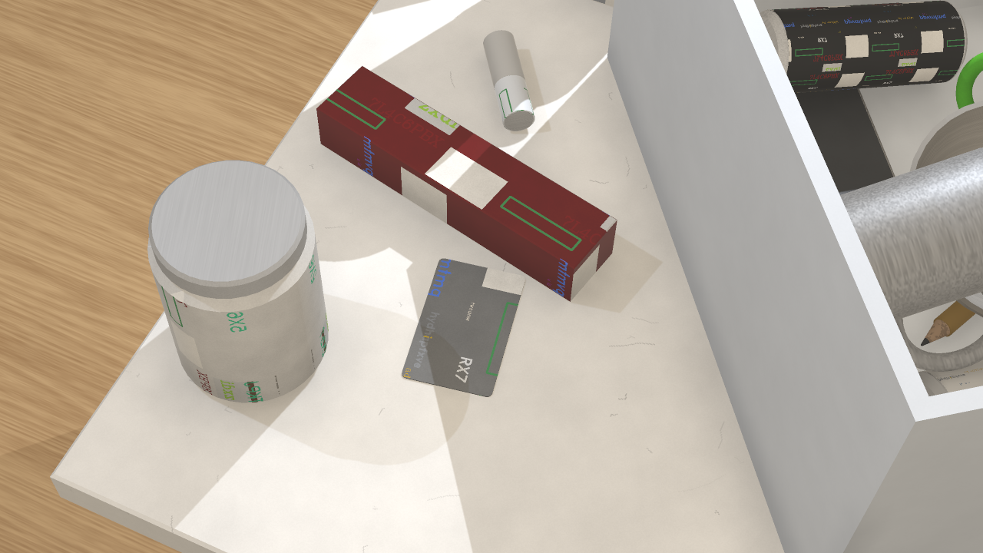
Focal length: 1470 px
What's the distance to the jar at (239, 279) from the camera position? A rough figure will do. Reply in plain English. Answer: The camera is 74cm from the jar at (239, 279).
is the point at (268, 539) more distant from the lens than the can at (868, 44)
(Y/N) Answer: N
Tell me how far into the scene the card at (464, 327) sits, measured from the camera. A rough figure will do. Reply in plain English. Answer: It's roughly 87cm from the lens.
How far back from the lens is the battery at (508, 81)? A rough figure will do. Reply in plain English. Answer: The depth is 95cm.
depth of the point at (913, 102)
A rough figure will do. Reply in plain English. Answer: Depth: 97cm.
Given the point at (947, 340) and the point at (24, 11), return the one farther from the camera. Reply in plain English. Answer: The point at (24, 11) is deeper.
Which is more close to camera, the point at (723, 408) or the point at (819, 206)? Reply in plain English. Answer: The point at (819, 206).
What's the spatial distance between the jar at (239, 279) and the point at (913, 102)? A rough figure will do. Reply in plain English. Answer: Roughly 48cm in a straight line.
